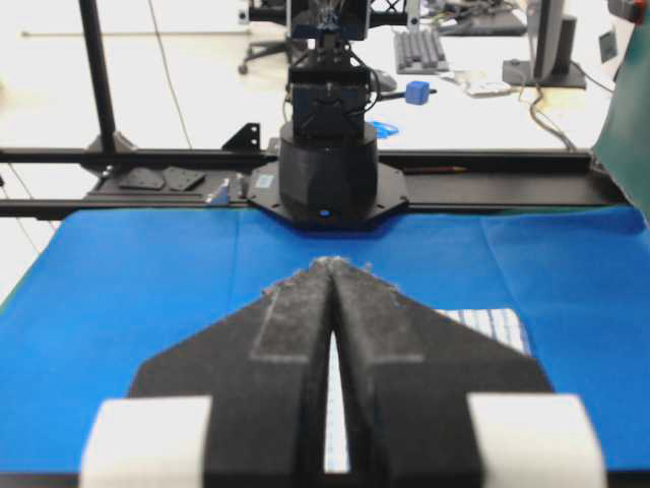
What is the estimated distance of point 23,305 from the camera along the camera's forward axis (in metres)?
0.651

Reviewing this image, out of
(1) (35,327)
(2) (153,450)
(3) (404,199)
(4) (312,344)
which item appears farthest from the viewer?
(3) (404,199)

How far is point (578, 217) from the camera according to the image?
0.810 meters

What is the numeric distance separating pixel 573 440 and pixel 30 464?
0.488 meters

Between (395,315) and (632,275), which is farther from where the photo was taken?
(632,275)

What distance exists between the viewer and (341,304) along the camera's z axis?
0.127 metres

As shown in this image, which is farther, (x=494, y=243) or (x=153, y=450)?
(x=494, y=243)

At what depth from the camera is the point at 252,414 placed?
7.7cm

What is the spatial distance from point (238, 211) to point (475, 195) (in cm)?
30.9

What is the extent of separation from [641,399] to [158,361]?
544 mm

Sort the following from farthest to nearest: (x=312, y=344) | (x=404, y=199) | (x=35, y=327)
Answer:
(x=404, y=199), (x=35, y=327), (x=312, y=344)

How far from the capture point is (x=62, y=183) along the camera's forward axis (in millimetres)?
921

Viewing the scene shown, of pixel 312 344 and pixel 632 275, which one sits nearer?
pixel 312 344

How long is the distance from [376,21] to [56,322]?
1.435 feet

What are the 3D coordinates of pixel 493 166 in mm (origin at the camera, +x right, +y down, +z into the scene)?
(244, -123, 934)

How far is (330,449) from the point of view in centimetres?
48.3

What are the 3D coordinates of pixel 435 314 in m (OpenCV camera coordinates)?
(0.019, 0.010, 0.110)

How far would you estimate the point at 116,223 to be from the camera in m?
0.800

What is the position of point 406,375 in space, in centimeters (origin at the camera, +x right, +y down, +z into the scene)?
(1.1, 1.5, 8.3)

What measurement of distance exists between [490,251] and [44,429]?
1.604 ft

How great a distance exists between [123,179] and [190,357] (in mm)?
867

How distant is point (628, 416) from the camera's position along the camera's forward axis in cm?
52.3

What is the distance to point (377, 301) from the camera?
4.68 inches
